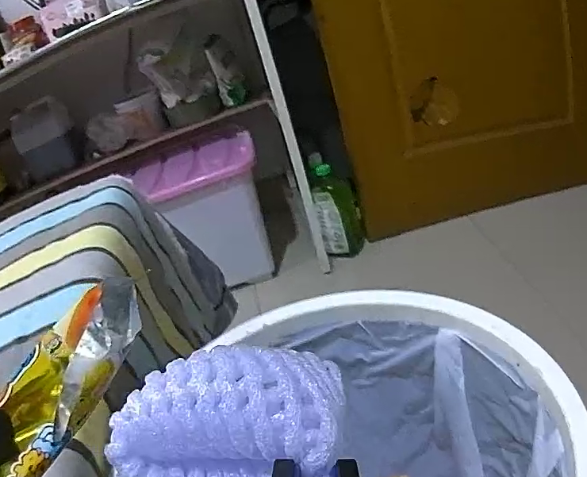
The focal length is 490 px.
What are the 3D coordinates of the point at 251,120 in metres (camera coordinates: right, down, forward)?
(-0.117, -0.338, 1.354)

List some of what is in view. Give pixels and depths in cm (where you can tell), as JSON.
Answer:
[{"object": "bin", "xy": [567, 393], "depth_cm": 19.4}, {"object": "pink-lidded box", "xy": [210, 171], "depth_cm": 106.1}, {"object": "lilac foam fruit net", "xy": [226, 425]}]

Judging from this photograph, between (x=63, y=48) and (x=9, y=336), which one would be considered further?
(x=63, y=48)

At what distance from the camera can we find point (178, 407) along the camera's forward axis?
0.371ft

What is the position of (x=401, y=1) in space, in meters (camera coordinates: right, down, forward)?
(0.229, -0.542, 0.985)

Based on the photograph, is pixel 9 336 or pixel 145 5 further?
pixel 145 5

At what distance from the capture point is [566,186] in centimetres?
127.5

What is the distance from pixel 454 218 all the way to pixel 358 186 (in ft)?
0.946

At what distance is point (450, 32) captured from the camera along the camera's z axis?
1034mm

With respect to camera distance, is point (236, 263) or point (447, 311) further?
point (236, 263)

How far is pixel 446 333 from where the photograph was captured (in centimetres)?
26.9

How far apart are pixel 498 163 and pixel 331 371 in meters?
1.224

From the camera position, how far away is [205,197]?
3.498ft

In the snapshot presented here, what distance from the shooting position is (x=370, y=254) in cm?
121.1

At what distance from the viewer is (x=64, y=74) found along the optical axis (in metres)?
1.239

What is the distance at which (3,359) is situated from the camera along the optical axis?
0.275 m

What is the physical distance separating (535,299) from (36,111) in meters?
1.296

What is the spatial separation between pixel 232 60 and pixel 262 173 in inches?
14.84
